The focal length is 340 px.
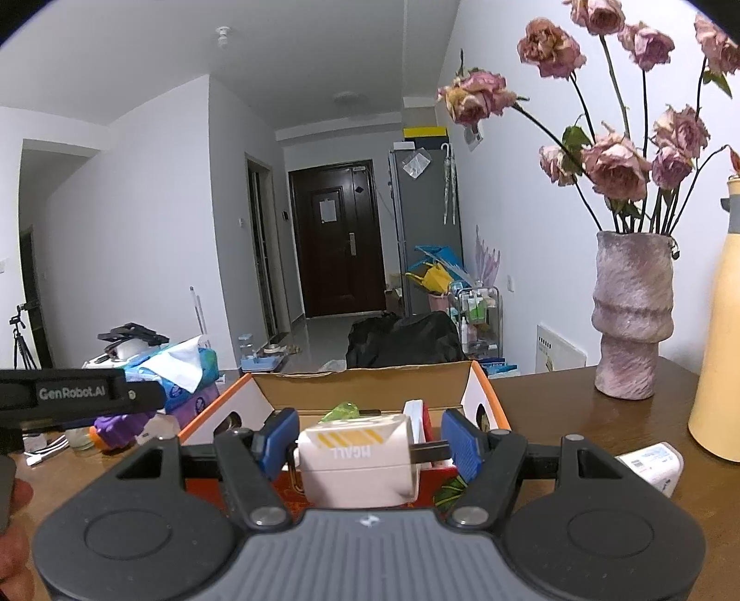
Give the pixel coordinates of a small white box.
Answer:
[655, 467]

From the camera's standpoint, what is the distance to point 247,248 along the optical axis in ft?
10.412

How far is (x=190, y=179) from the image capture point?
235.7cm

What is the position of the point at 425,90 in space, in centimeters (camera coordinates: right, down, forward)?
(56.3, -252.4, 288.6)

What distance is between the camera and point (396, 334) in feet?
5.055

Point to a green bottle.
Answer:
(345, 412)

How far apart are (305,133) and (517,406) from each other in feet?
15.211

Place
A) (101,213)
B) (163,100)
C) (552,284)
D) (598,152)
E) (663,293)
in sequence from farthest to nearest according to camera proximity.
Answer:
1. (101,213)
2. (163,100)
3. (552,284)
4. (663,293)
5. (598,152)

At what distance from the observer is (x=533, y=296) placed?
4.744 ft

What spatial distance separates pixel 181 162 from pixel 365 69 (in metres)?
1.913

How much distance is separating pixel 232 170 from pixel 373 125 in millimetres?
2143

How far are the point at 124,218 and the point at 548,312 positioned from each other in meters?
3.332

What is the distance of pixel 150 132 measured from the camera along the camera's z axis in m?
2.228

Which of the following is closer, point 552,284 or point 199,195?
point 552,284

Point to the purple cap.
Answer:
(116, 428)

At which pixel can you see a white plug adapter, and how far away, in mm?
(359, 460), 113 mm

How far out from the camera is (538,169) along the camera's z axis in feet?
3.798

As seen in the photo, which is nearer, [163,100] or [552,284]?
[552,284]

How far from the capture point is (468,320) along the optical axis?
1.885 m

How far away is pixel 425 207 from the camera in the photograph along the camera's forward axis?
282.3 centimetres

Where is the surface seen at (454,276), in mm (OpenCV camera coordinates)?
(616, -426, 2473)

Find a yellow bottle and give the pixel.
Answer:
(722,347)
